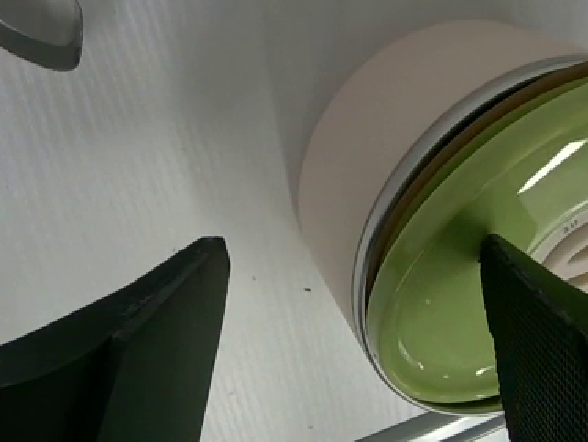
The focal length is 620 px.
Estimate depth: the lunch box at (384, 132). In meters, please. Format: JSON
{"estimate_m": 0.157}

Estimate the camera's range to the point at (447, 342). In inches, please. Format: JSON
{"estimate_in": 6.3}

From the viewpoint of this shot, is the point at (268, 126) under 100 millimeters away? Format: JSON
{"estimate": false}

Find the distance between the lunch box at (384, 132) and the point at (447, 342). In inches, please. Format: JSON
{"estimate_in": 2.2}

